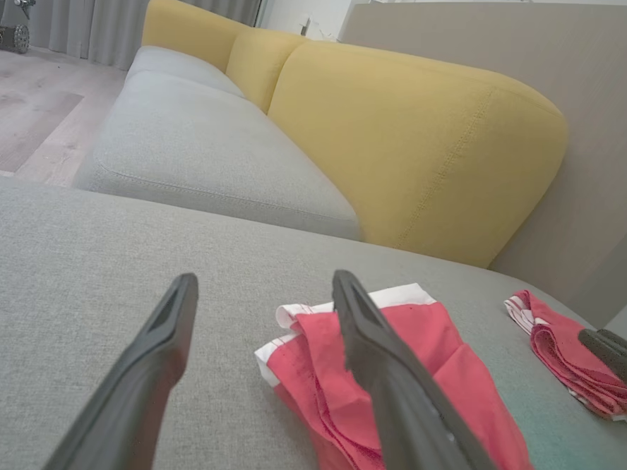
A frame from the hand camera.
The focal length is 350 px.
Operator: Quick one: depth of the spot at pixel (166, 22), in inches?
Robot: about 93.4 in
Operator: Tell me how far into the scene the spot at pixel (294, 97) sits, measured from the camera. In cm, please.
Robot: about 133.9 cm
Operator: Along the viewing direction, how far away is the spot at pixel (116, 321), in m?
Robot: about 0.219 m
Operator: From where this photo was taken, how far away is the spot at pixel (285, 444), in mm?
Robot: about 198 mm
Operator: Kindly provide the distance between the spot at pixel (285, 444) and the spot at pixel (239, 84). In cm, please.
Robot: about 221.6 cm
